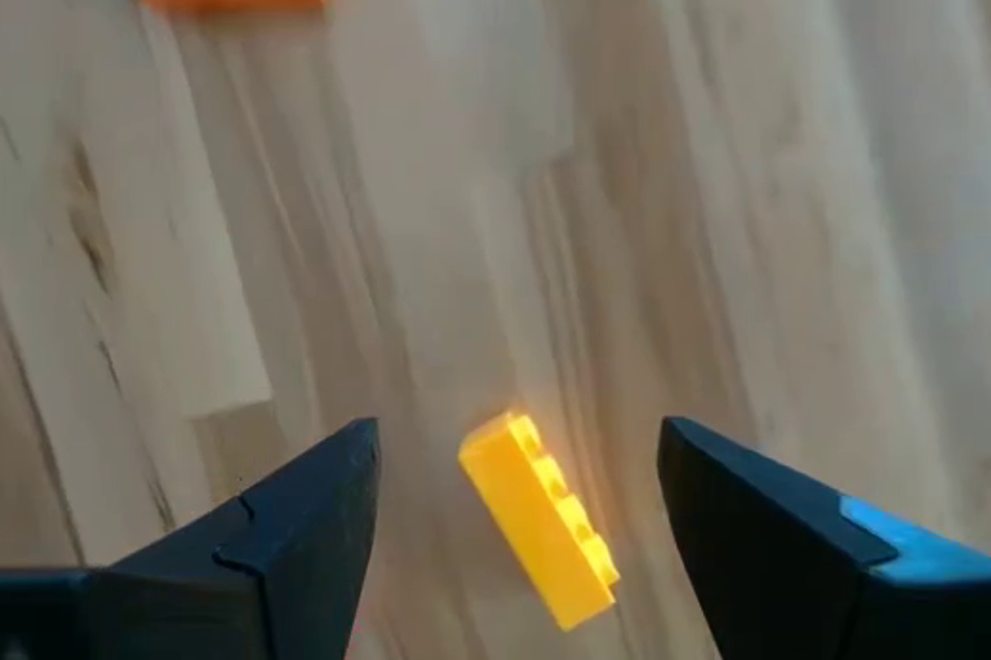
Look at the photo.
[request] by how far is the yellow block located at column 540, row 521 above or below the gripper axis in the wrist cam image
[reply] Estimate: 62 millimetres down.
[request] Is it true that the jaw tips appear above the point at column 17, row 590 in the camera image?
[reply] Yes.
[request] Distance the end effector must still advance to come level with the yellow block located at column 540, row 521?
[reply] Approx. 59 millimetres.
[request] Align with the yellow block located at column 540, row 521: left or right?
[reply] I'd say right.
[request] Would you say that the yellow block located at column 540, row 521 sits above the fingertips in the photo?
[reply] No.
